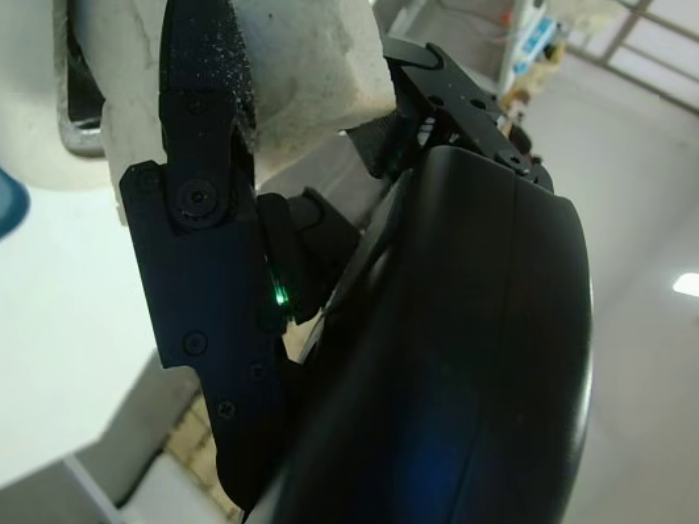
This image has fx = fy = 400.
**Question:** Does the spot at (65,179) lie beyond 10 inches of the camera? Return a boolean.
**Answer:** False

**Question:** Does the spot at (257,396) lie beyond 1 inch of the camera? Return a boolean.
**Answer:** True

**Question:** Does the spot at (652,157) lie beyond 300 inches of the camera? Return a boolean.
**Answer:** False

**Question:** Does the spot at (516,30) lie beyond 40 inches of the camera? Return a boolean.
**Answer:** True

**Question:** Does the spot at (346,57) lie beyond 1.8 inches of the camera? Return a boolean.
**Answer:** True

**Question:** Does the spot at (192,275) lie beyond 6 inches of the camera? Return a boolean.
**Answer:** False

